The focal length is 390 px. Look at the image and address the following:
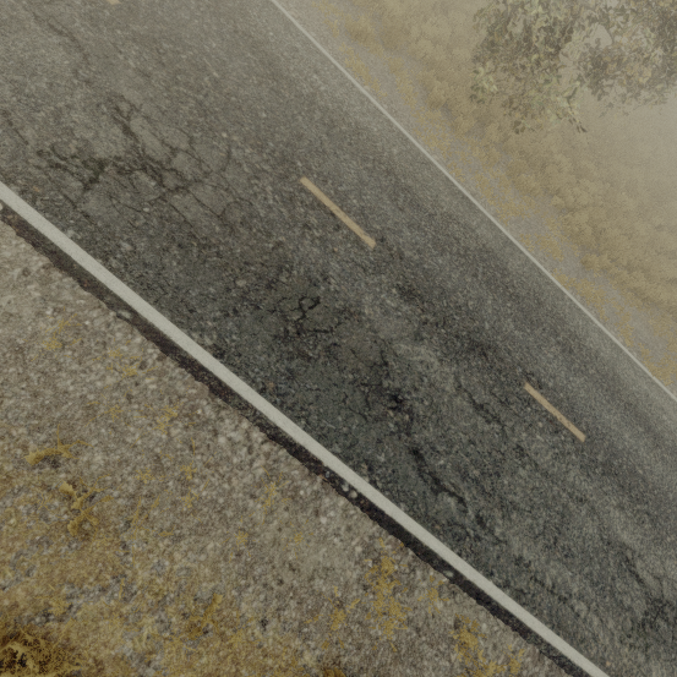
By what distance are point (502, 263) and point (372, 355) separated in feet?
15.0

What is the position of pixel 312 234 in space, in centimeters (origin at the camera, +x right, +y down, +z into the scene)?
(-44, -178, 672)

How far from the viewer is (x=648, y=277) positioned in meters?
12.6

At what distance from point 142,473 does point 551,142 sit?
1354cm

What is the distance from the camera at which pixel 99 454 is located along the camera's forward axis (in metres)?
4.55

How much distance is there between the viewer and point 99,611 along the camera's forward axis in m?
4.08

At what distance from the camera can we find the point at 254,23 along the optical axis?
805 cm

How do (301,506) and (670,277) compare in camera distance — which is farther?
(670,277)

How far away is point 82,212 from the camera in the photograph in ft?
17.2

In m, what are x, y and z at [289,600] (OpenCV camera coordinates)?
(-0.61, 3.26, 4.87)

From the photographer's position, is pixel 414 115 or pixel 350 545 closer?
pixel 350 545

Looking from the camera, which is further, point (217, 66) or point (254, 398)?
point (217, 66)

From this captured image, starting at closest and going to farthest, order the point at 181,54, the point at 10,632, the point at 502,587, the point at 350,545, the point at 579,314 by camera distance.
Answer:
1. the point at 10,632
2. the point at 350,545
3. the point at 502,587
4. the point at 181,54
5. the point at 579,314

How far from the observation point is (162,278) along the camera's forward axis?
540 centimetres

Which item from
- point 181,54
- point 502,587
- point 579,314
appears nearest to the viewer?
point 502,587

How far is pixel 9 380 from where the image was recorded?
443 cm

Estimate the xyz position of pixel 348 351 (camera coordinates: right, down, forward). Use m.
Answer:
(0.16, 0.22, 6.25)

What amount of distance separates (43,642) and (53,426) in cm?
204

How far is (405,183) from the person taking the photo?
8416 millimetres

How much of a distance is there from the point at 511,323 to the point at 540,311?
4.08ft

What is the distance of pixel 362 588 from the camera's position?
5.31 meters

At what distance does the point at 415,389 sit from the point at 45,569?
5183mm

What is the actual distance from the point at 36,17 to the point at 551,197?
40.7 feet
